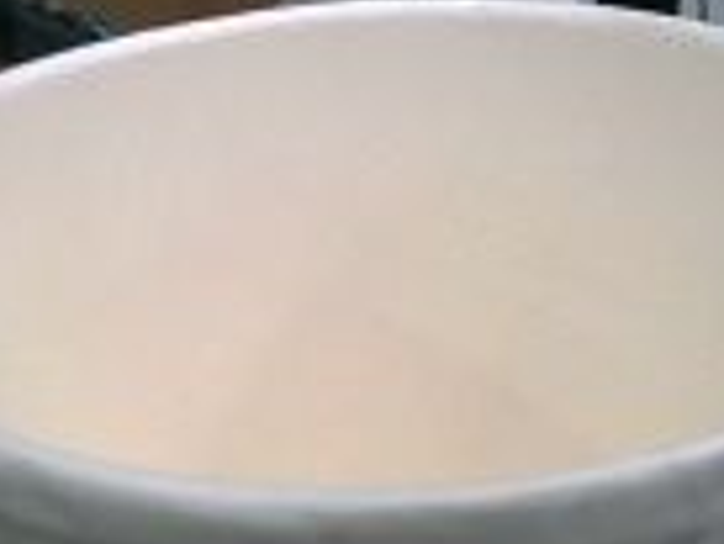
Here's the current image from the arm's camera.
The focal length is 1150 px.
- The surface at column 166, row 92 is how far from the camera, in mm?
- Roughly 103 mm.
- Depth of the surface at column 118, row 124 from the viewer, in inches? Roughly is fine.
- Looks like 4 in.
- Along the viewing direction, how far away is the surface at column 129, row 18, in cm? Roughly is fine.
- About 196 cm.
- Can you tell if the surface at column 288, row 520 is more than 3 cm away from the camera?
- yes
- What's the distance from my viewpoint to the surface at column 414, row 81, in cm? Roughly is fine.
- 11 cm, roughly.
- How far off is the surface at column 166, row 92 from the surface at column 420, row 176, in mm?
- About 24 mm apart.
